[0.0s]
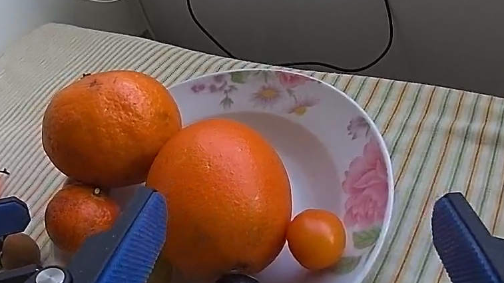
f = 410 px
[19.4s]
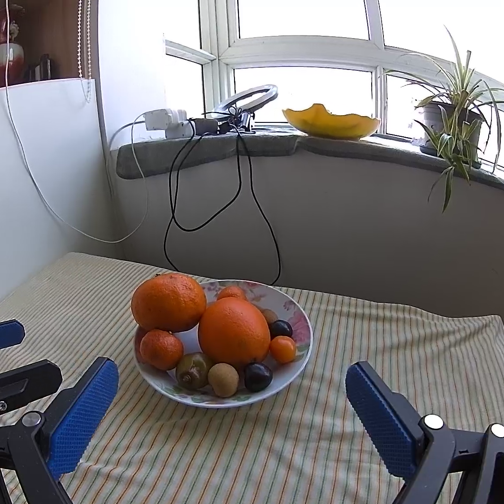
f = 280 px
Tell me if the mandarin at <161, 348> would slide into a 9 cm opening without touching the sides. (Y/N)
Y
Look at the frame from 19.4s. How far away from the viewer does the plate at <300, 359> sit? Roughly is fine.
About 23 cm.
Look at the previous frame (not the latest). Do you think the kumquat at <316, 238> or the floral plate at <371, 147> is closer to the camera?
Pretty sure it's the kumquat.
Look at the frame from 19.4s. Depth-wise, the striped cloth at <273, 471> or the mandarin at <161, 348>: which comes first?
The striped cloth is in front.
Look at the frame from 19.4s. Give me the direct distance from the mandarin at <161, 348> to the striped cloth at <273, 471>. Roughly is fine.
Looks like 14 cm.
